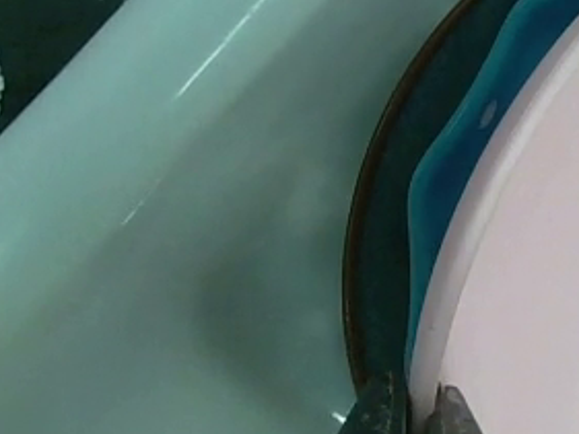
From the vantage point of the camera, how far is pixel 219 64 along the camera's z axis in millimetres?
112

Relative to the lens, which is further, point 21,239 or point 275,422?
point 275,422

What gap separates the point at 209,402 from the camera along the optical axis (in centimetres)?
23.8

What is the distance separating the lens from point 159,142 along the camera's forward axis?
0.370ft

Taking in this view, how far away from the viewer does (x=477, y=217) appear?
0.120 metres

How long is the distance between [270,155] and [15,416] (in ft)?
0.337

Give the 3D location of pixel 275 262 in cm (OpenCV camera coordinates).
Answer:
(-0.4, 1.3, 23.7)

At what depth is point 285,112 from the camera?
9.26 inches

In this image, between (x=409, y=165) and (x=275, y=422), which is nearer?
(x=409, y=165)

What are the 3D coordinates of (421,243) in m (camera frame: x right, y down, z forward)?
(0.032, 0.006, 0.193)

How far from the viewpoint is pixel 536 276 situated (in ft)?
0.502

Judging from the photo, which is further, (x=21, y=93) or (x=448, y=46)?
(x=21, y=93)

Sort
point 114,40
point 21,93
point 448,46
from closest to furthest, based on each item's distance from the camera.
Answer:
1. point 114,40
2. point 448,46
3. point 21,93

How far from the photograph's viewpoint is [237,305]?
23.7 cm

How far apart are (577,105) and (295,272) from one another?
11.2 centimetres

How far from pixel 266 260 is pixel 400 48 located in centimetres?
7.2

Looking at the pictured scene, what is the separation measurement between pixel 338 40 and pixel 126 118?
13.3cm

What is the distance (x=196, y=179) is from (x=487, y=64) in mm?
89

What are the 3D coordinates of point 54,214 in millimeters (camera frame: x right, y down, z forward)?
(-30, 0, 112)

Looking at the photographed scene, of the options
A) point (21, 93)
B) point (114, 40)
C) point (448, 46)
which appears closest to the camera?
point (114, 40)

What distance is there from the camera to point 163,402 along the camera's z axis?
0.781ft

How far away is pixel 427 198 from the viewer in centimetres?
19.3

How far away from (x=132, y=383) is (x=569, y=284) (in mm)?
133
